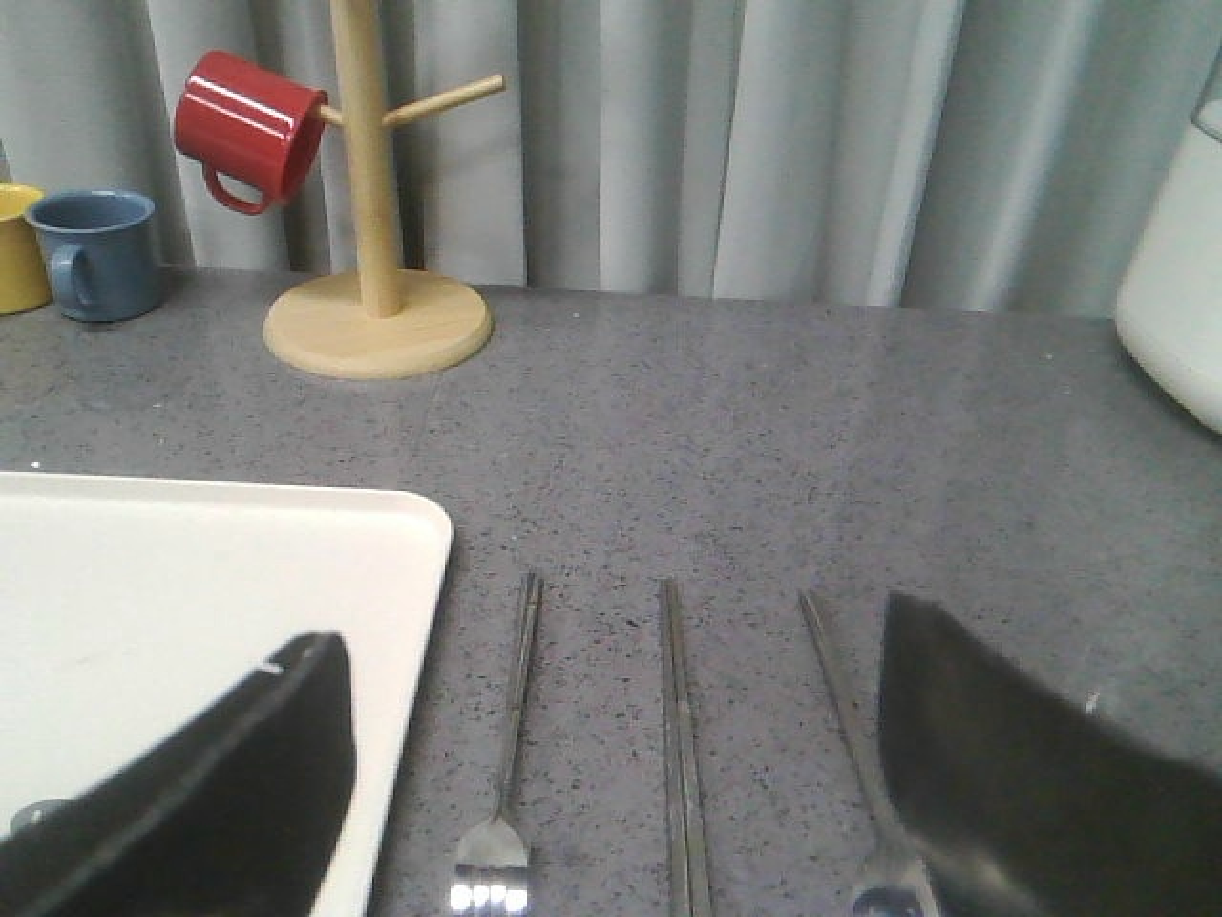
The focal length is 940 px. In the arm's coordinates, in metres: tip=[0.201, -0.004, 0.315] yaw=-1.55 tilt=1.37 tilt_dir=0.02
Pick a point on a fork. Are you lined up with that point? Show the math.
Fork: pixel (493, 854)
Where the gripper would land if lowered straight down: below the image
Offset right in the image ≈ -0.043 m
Offset up in the image ≈ 0.119 m
Image right, in the arm's axes = (cos(yaw), sin(yaw)) = (cos(-1.55), sin(-1.55)) = (0.021, -1.000)
Image up, in the arm's axes = (-sin(yaw), cos(yaw)) = (1.000, 0.021)
Move = offset right × image right + offset up × image up = -0.043 × (0.021, -1.000) + 0.119 × (1.000, 0.021) = (0.118, 0.045) m
Target = tip + move = (0.201, -0.004) + (0.118, 0.045) = (0.319, 0.041) m
Length of the move = √(0.118² + 0.045²) = 0.126 m
Lined up (within 0.02 m)? 0.126 ≥ 0.02, so no
